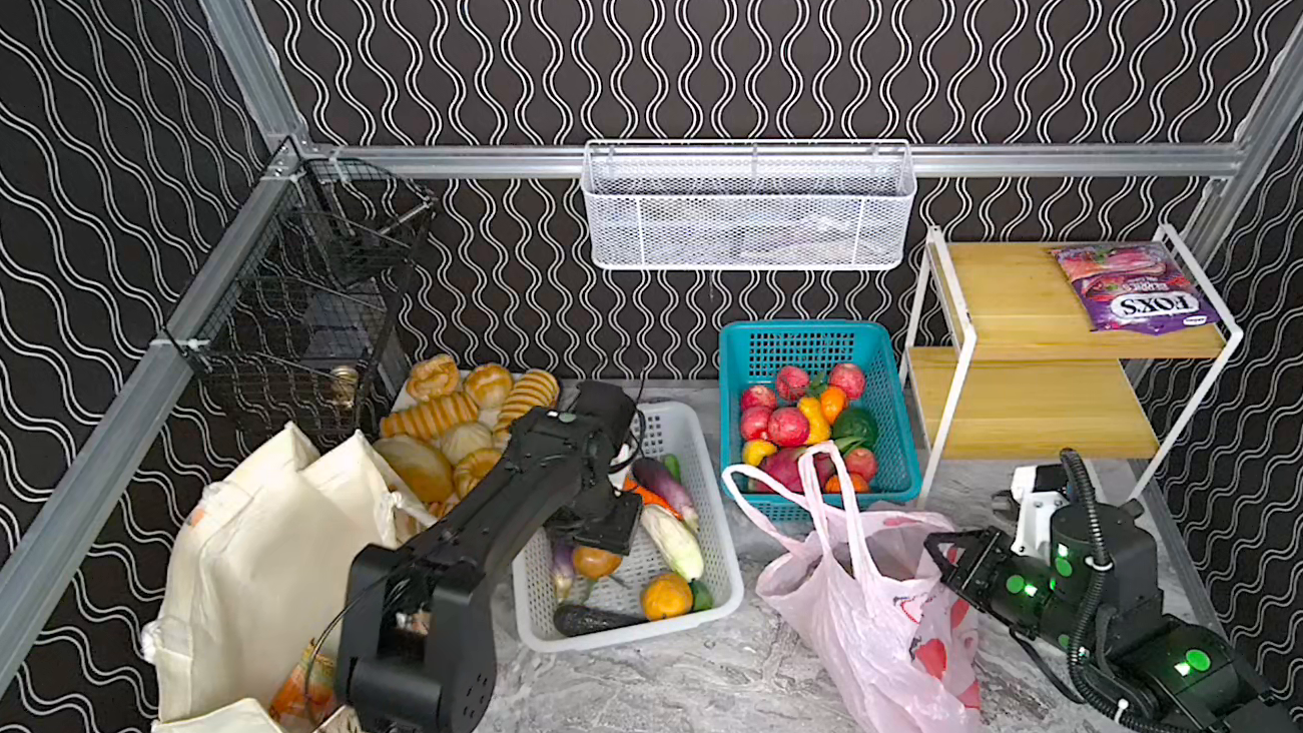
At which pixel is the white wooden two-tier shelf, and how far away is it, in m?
(1019, 349), 0.805 m
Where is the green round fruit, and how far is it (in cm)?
(853, 426), 109.5 cm
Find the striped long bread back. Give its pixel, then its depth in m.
(425, 419), 1.132 m
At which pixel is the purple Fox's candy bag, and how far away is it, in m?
(1141, 285), 0.822 m
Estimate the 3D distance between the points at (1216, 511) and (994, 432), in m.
0.369
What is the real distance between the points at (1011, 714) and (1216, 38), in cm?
81.8
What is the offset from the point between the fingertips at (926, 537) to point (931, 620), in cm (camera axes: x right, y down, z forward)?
1.7, 9.1, 4.4
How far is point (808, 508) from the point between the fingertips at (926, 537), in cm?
12.3
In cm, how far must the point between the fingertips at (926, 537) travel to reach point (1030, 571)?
12.9
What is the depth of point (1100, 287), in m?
0.831
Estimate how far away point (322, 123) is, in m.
0.932
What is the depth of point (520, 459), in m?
0.629
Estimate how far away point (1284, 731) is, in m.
0.480
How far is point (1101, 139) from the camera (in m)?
0.949
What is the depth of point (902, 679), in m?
0.728
